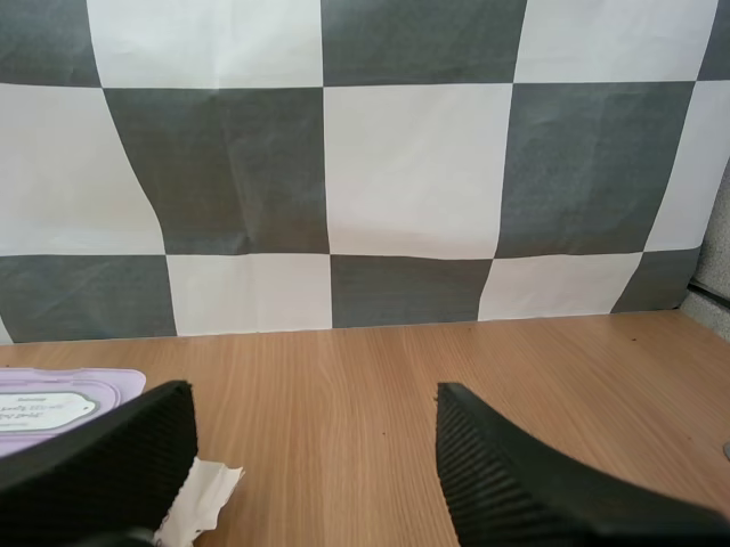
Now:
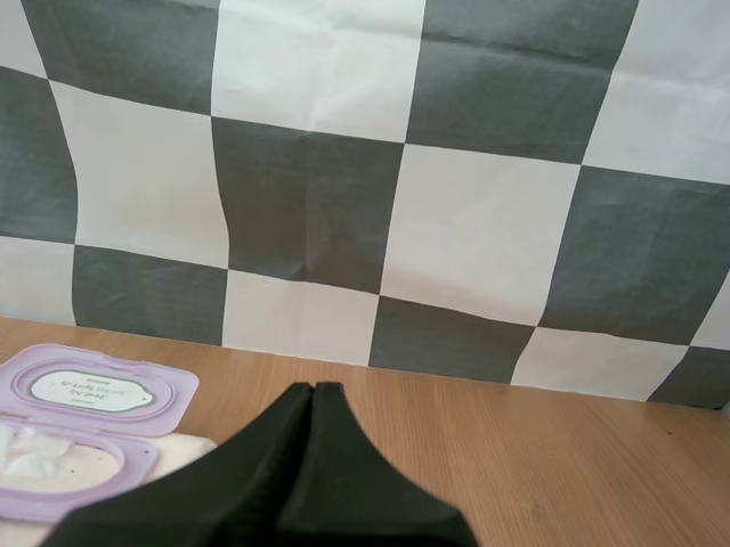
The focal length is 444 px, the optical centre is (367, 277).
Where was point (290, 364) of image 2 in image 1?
[252, 341]
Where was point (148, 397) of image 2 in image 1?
[91, 405]
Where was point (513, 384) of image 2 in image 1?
[480, 320]
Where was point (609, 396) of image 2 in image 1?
[574, 314]
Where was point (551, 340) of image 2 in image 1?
[510, 269]
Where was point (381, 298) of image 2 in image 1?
[332, 256]
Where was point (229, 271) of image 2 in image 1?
[168, 257]
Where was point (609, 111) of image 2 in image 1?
[533, 19]
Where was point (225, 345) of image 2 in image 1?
[181, 335]
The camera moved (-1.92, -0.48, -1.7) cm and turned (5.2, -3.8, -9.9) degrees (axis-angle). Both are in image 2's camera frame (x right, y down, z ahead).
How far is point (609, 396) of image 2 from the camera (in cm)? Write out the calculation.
Same point in image 1: (574, 314)
Lens distortion: small
With the camera's turn undone = (574, 314) rotated by (-5.2, 3.8, 9.9) degrees = (601, 396)
Parallax in x = 601 - 609 = -8 px, too small to triangulate
Estimated depth ≈ 49.3 cm
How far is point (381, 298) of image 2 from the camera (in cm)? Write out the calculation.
Same point in image 1: (332, 256)
Lens distortion: small
With the camera's turn undone = (332, 256) rotated by (-5.2, 3.8, 9.9) degrees = (362, 293)
Parallax in x = 362 - 381 = -19 px
Pixels from centre = 362 - 367 = -5 px
Depth = (focal length · move right - pixels from centre · move ahead) / parallax = (444 · (-1.92) - (-5) · (-1.7)) / (-19) = (-852.48 - 8.5) / (-19) = -860.98 / (-19) = 45.3 cm
